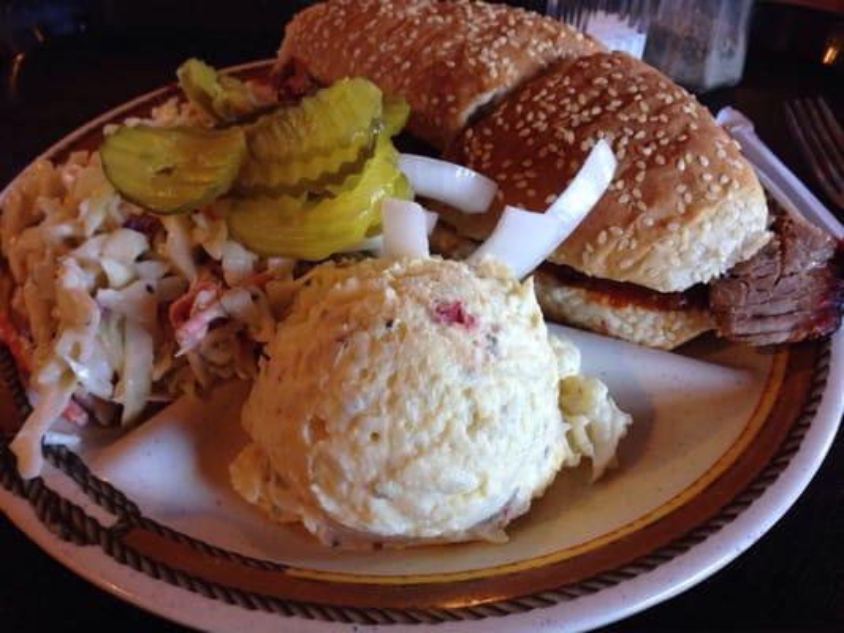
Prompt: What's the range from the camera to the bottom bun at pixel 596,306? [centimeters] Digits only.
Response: 40.9

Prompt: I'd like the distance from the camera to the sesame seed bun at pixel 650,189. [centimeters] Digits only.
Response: 39.8

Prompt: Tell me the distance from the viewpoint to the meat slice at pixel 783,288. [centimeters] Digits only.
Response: 39.3

